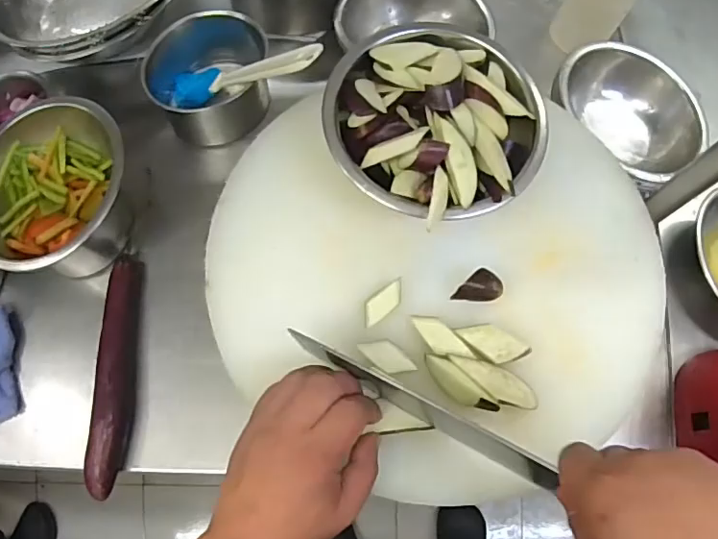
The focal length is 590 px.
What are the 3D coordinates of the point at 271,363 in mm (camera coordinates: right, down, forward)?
(-61, 64, 403)

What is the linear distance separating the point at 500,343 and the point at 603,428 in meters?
0.102

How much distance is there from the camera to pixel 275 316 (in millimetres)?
410

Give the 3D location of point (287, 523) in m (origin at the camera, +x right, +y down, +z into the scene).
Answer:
(-0.044, 0.146, 0.320)

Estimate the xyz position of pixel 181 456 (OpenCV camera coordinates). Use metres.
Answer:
(-0.160, 0.158, 0.488)

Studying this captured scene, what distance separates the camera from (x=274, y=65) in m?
0.478

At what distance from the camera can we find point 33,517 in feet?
3.755

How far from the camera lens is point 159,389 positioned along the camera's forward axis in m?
0.510

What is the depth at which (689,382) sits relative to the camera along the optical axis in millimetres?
482

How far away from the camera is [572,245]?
0.441 m

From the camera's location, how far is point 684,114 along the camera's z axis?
0.527 metres

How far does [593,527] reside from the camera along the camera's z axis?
0.807ft

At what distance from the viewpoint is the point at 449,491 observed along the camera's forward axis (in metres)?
0.417
